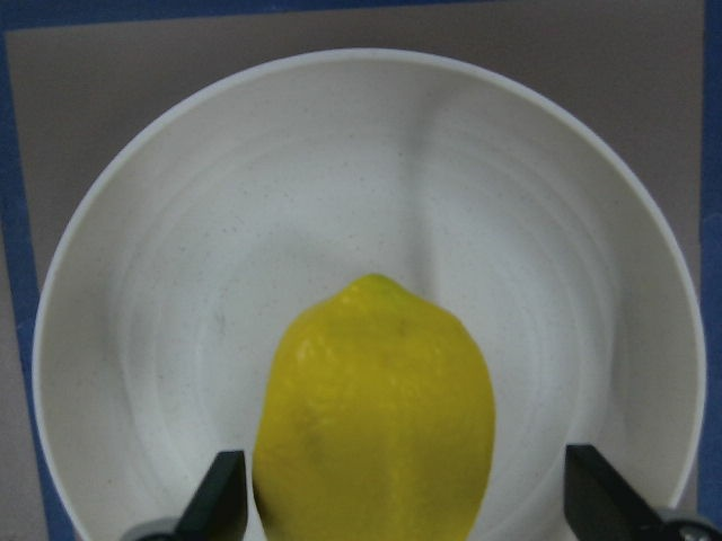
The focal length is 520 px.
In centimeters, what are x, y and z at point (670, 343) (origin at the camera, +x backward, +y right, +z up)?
(-15.7, 9.2, -2.2)

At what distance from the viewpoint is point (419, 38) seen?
0.542 feet

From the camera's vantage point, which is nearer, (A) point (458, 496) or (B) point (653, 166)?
(A) point (458, 496)

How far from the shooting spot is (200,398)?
0.18m

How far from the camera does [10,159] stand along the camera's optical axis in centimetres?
17.5

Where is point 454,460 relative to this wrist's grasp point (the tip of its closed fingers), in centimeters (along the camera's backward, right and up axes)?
(3.9, 0.9, 1.4)

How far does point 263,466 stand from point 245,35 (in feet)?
0.42

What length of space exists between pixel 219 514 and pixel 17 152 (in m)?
0.14

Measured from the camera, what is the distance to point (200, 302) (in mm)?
175

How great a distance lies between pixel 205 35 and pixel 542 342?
14.8cm

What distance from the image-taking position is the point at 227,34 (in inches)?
6.57

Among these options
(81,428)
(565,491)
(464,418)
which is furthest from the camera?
(81,428)

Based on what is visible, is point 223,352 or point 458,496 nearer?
point 458,496

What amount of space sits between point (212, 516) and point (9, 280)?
0.12 metres

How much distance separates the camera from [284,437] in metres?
0.12

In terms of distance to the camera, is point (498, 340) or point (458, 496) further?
point (498, 340)

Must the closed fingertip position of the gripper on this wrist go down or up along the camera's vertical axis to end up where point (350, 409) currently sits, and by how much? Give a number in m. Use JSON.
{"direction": "up", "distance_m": 0.027}

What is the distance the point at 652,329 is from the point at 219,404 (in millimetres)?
142

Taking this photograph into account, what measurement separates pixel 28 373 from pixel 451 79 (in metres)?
0.17

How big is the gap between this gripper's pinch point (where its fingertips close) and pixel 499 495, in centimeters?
4.7

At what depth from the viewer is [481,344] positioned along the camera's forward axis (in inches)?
6.93

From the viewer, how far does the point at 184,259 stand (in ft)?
0.56

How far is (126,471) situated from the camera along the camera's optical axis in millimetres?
175

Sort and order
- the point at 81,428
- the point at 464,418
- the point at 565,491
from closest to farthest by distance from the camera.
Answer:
the point at 464,418 → the point at 565,491 → the point at 81,428

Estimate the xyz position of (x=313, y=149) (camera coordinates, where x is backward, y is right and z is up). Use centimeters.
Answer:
(-16.5, -1.6, 3.8)

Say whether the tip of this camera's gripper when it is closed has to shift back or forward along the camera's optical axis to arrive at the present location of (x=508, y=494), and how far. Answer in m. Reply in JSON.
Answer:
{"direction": "forward", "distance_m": 0.022}

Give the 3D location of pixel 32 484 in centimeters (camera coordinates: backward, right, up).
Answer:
(-19.1, -12.2, -7.9)
